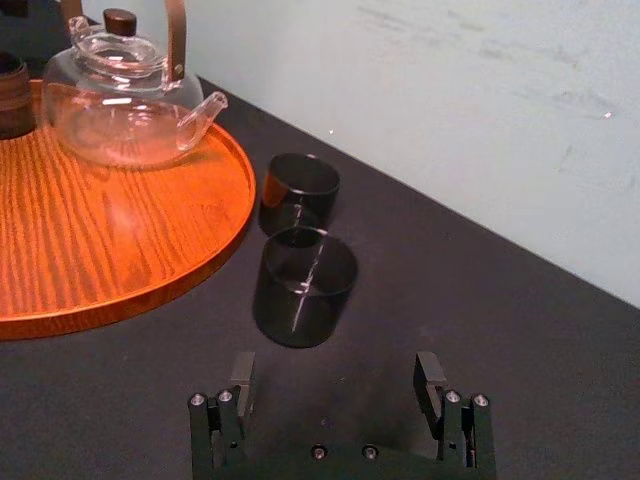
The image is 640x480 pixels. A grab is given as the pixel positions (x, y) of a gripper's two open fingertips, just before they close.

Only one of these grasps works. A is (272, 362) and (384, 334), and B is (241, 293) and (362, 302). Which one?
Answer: B

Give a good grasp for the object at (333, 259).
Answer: [[244, 269], [361, 306]]

